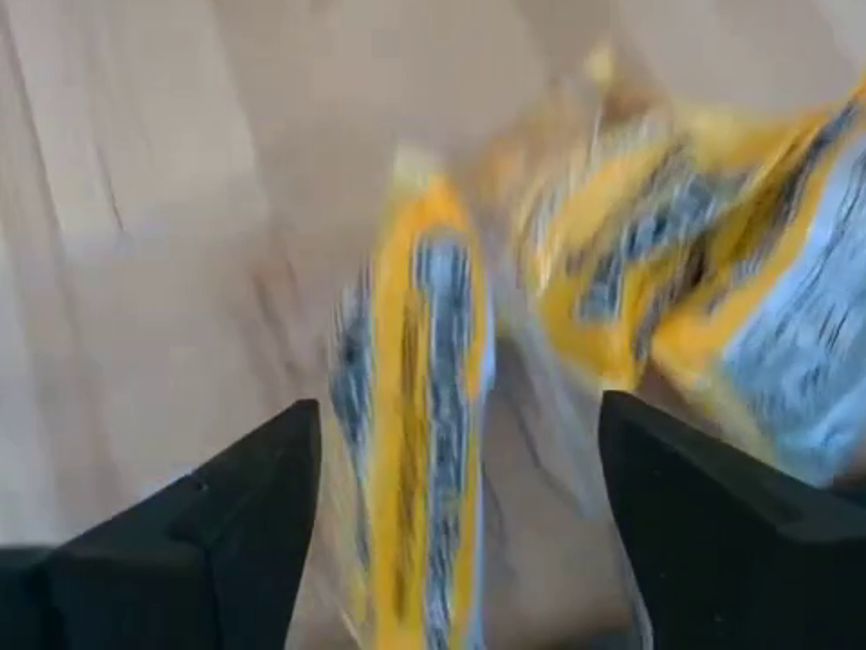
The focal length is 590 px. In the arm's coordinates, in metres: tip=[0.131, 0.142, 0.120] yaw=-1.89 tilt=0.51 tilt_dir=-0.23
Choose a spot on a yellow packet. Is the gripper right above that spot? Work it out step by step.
Yellow packet: pixel (415, 434)
Where the gripper would land: (448, 421)
Offset right in the image ≈ -0.008 m
Offset up in the image ≈ -0.004 m
Image right, in the arm's axes = (cos(yaw), sin(yaw)) = (cos(-1.89), sin(-1.89)) = (-0.314, -0.949)
Image up, in the arm's axes = (-sin(yaw), cos(yaw)) = (0.949, -0.314)
Move = offset right × image right + offset up × image up = -0.008 × (-0.314, -0.949) + (-0.004) × (0.949, -0.314) = (-0.001, 0.009) m
Goal = tip + move = (0.131, 0.142) + (-0.001, 0.009) = (0.130, 0.151) m
Distance to move = √((-0.001)² + 0.009²) = 0.009 m
Lined up (within 0.02 m)? 0.009 < 0.02, so yes
